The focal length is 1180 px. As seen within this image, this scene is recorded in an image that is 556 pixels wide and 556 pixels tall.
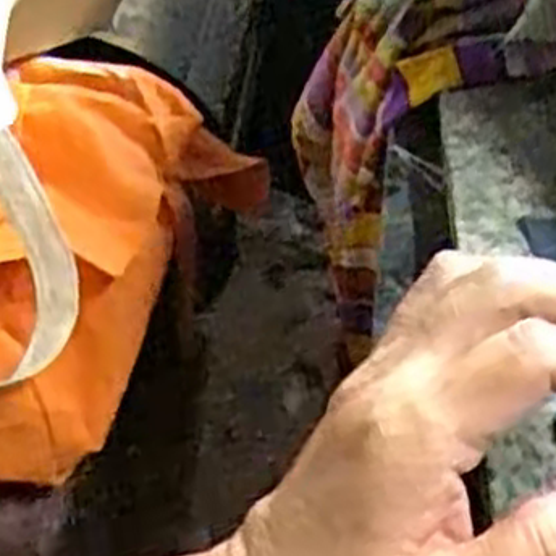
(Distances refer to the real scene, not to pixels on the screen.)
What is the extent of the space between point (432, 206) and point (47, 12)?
11.50 inches

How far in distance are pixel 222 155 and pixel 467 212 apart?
0.314 meters

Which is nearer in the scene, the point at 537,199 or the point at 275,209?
the point at 537,199

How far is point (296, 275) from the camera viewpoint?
2.386 ft

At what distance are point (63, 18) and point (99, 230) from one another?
0.117 metres

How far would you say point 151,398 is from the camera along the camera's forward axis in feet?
2.403

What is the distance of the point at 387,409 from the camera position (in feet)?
0.949

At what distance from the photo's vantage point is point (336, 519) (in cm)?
28.8

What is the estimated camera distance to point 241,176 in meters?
0.697

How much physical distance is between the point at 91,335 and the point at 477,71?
0.240 m

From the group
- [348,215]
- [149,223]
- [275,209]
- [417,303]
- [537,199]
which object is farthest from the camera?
[275,209]

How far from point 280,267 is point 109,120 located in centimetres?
14.1

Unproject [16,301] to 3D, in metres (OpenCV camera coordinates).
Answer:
(-0.130, 0.011, 0.614)

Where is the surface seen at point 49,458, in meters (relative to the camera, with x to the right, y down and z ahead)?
(-0.105, 0.082, 0.575)

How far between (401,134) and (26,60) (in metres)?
0.311

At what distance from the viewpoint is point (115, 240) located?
626 mm

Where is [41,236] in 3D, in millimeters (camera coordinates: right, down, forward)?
(-108, -20, 556)

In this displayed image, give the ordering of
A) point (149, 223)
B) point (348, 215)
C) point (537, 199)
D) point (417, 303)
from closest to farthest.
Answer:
point (417, 303) → point (537, 199) → point (348, 215) → point (149, 223)

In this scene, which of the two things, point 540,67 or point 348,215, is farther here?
point 348,215

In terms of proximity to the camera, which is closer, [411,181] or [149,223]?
[411,181]

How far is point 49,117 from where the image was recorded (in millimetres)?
648

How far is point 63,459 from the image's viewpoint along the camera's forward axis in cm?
57.9

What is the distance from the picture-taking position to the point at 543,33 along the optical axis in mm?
430
